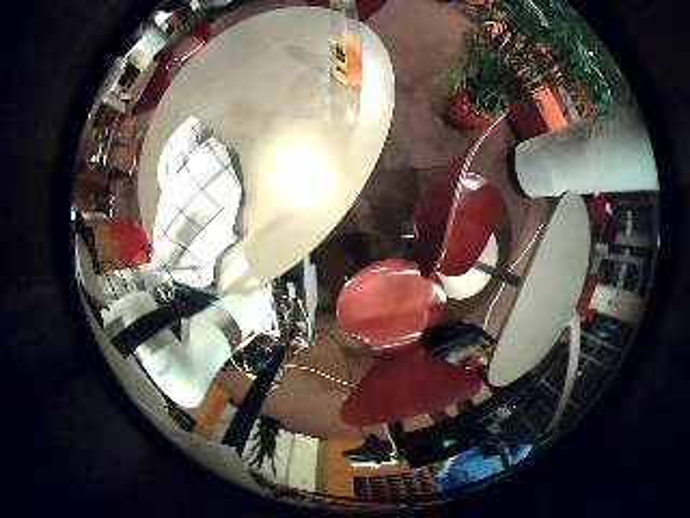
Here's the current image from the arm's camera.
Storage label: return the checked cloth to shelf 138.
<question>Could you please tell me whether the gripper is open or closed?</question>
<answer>It looks open.</answer>
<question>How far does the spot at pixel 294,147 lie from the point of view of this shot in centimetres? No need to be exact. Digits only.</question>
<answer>26</answer>
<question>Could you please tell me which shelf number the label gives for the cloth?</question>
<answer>The label says the cloth goes on shelf 138.</answer>
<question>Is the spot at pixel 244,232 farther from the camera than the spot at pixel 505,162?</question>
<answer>No</answer>
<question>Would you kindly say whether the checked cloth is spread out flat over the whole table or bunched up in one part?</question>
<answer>Bunched up in one part</answer>
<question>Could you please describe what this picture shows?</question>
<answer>A fisheye view of an indoor room with pale rounded tables, red chairs, a checked cloth, green potted plants and some cables.</answer>
